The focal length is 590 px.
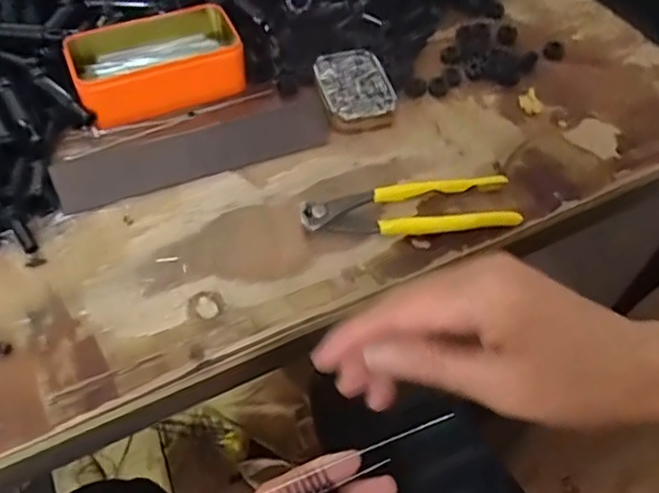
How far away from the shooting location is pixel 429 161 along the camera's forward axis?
1.628 feet

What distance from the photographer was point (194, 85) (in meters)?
0.52

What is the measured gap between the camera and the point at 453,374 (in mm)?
254

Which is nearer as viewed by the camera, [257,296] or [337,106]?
[257,296]

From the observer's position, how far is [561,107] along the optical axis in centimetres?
52.8

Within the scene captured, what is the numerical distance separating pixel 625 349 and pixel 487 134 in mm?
300

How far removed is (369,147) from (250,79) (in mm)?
130

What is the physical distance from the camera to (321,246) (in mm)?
444

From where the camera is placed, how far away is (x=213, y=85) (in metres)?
0.53

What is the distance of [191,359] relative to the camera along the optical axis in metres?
0.39

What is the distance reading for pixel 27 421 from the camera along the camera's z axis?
36.1 cm

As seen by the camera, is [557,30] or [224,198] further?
[557,30]

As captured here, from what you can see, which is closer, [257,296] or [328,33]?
[257,296]

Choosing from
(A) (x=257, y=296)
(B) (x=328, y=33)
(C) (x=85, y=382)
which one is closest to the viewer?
(C) (x=85, y=382)

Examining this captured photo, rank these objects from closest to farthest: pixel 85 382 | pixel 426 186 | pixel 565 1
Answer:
pixel 85 382
pixel 426 186
pixel 565 1

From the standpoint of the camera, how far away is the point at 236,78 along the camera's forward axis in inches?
20.78

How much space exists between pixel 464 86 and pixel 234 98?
0.21 metres

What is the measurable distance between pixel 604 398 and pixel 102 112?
1.433ft

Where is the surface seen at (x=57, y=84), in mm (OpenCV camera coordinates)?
(-230, -137, 500)

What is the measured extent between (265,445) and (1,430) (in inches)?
28.42

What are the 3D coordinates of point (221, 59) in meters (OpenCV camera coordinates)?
(-0.094, -0.163, 0.518)

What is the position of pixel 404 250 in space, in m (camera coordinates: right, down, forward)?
(0.056, 0.003, 0.441)

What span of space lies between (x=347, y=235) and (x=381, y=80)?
0.523 feet
